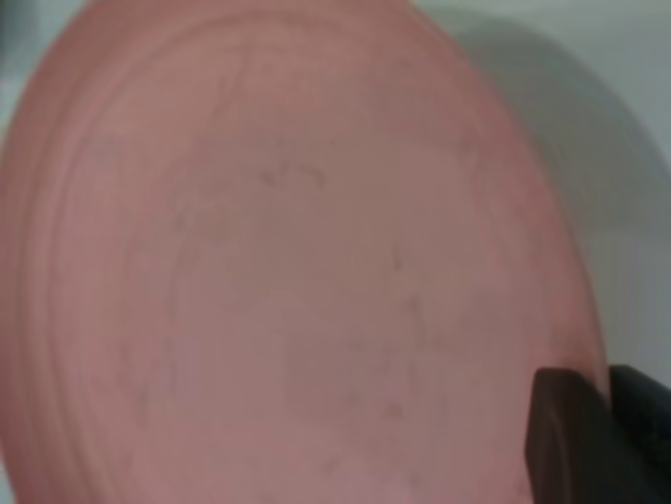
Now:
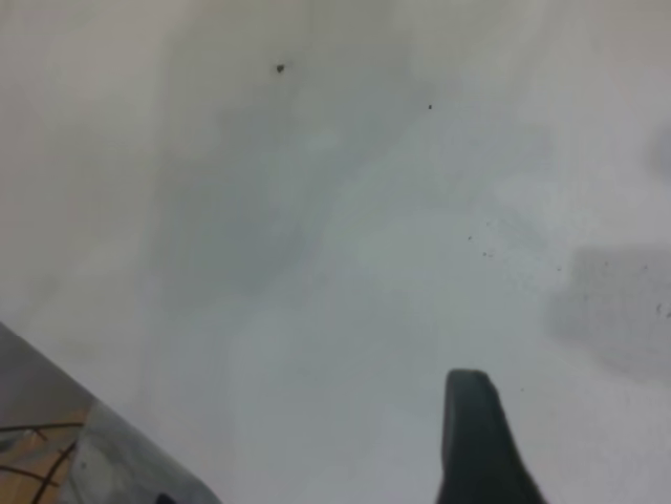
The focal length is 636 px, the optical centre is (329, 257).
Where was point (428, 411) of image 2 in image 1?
out of view
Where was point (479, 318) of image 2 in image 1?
out of view
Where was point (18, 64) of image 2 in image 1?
out of view
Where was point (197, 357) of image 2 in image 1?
out of view
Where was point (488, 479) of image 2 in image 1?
on the gripper
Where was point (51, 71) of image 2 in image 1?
out of view
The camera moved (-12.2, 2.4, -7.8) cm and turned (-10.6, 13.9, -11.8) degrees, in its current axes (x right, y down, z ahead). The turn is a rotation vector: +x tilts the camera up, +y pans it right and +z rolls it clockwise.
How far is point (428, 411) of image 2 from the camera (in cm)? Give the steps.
Match in image 1: out of view, so can't triangulate
Depth by eye ≈ 32.5 cm
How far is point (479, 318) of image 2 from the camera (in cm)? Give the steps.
Match in image 1: out of view, so can't triangulate
Depth by eye ≈ 30.9 cm
